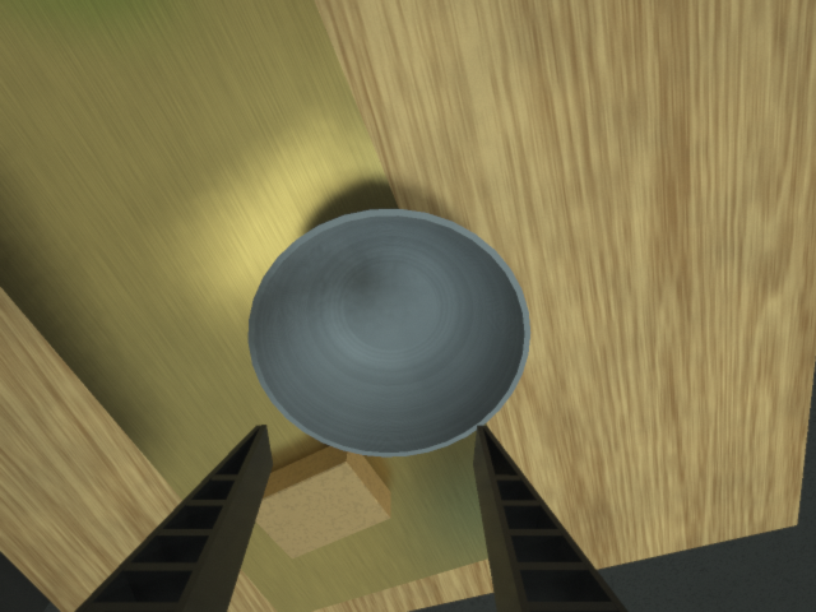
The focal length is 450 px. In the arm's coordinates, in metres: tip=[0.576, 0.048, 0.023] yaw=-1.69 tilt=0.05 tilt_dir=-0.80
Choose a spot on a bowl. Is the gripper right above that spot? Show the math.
Bowl: at (389, 333)
Where the gripper would land: (379, 304)
Offset right in the picture: about 0.005 m
Offset up in the picture: about -0.019 m
Picture right, in the arm's axes = (cos(yaw), sin(yaw)) = (cos(-1.69), sin(-1.69)) = (-0.119, -0.993)
Picture up, in the arm's axes = (-sin(yaw), cos(yaw)) = (0.993, -0.119)
Move = offset right * picture right + offset up * picture up = 0.005 * (-0.119, -0.993) + (-0.019) * (0.993, -0.119) = (-0.019, -0.003) m
Goal = tip + move = (0.576, 0.048) + (-0.019, -0.003) = (0.557, 0.045) m
Distance to move = sqrt((-0.019)^2 + (-0.003)^2) = 0.019 m
Lined up (within 0.02 m)? 0.019 < 0.02, so yes
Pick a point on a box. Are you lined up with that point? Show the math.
Box: at (321, 500)
Where the gripper would land: (379, 304)
Offset right in the picture: about -0.040 m
Offset up in the picture: about -0.133 m
Picture right, in the arm's axes = (cos(yaw), sin(yaw)) = (cos(-1.69), sin(-1.69)) = (-0.119, -0.993)
Picture up, in the arm's axes = (-sin(yaw), cos(yaw)) = (0.993, -0.119)
Move = offset right * picture right + offset up * picture up = -0.040 * (-0.119, -0.993) + (-0.133) * (0.993, -0.119) = (-0.127, 0.056) m
Goal = tip + move = (0.576, 0.048) + (-0.127, 0.056) = (0.449, 0.104) m
Distance to move = sqrt((-0.127)^2 + 0.056^2) = 0.139 m
Lined up (within 0.02 m)? 0.139 >= 0.02, so no
